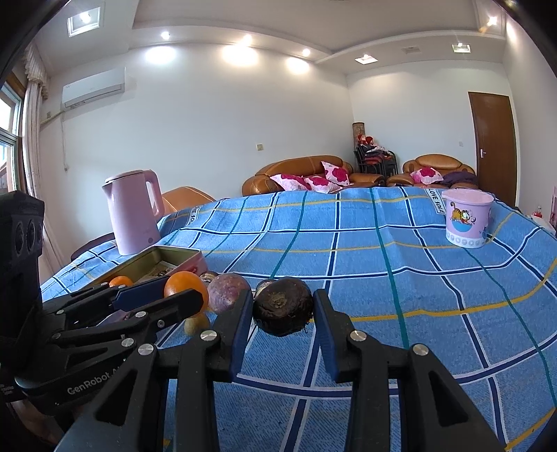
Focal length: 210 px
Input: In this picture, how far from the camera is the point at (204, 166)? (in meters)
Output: Roughly 2.358 m.
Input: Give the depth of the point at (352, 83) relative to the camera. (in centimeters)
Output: Roughly 356.0 cm.
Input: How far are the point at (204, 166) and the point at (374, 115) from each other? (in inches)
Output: Roughly 137.6 in.
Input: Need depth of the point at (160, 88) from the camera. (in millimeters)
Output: Roughly 1739 mm.
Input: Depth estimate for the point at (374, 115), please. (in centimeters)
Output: Roughly 353.6 cm.
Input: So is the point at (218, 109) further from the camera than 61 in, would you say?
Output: Yes.
